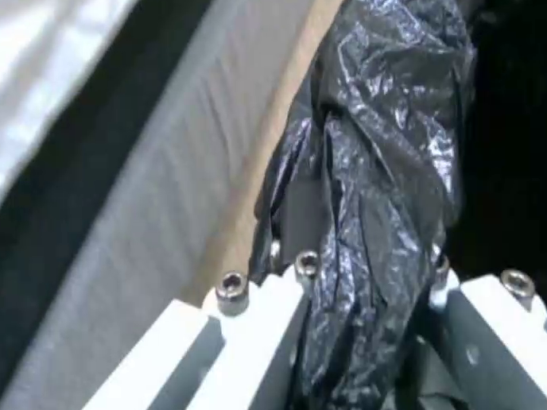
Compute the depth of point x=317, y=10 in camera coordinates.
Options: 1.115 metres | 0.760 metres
0.760 metres
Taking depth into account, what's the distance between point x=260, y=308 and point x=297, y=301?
0.008 metres
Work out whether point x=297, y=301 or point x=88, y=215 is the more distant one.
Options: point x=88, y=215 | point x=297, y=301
point x=88, y=215
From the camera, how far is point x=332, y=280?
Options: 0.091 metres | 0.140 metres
0.091 metres
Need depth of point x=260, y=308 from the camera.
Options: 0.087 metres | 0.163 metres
0.087 metres
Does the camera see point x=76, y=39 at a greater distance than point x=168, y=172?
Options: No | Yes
No
